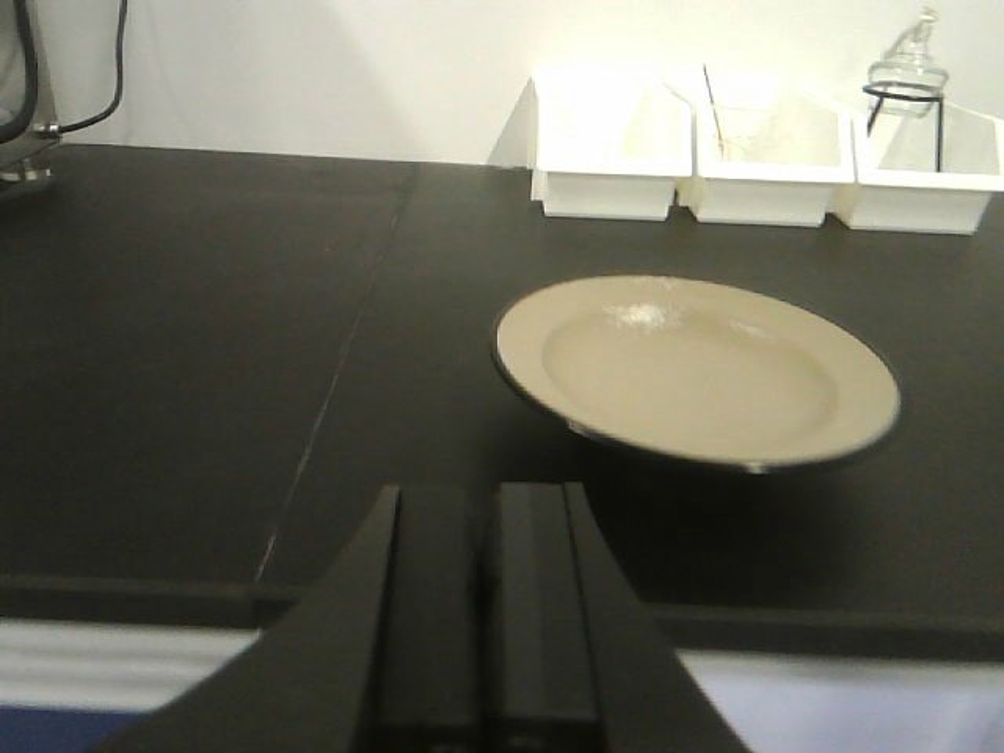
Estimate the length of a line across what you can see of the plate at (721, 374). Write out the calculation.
Physical size ≈ 21.6 cm
Edge pixels: (496, 334), (898, 407)
Size in pixels = √((898 - 496)² + (407 - 334)²) = 409 px
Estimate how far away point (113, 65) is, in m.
0.963
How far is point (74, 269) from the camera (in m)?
0.644
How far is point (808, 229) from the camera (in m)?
0.814
